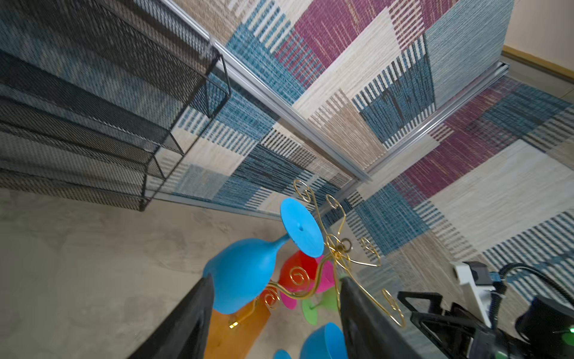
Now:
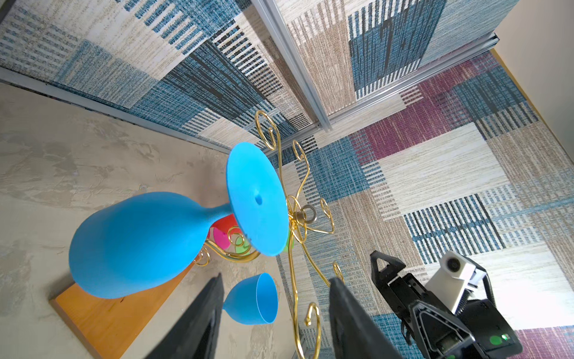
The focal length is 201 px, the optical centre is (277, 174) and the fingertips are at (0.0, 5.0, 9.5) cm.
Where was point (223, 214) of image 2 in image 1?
[283, 242]
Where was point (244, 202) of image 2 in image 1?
[290, 226]
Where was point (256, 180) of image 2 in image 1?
[296, 217]
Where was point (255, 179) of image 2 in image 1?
[296, 216]
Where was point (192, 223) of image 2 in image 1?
[265, 251]
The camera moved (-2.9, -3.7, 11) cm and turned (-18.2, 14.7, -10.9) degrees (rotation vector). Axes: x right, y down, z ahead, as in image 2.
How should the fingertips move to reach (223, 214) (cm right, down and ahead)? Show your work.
In image 1: (283, 242)
Lens distortion: small, but non-square pixels can throw off triangulation
Estimated depth ≈ 15.8 cm
Right of the camera ≈ -4.2 cm
Down from the camera ≈ 2.9 cm
Offset = (right, down, depth) − fingertips = (-4.2, 2.9, 15.8) − (0.0, 5.0, 9.5) = (-4.2, -2.1, 6.3) cm
Is that point where the fingertips would close? no
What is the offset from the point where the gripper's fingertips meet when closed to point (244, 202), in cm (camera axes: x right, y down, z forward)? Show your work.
In image 1: (290, 226)
Lens distortion: small, but non-square pixels can throw off triangulation
Estimated depth ≈ 11.2 cm
Right of the camera ≈ -1.9 cm
Down from the camera ≈ 1.4 cm
Offset = (right, down, depth) − fingertips = (-1.9, 1.4, 11.2) − (0.0, 5.0, 9.5) = (-1.9, -3.6, 1.7) cm
Is that point where the fingertips would close? no
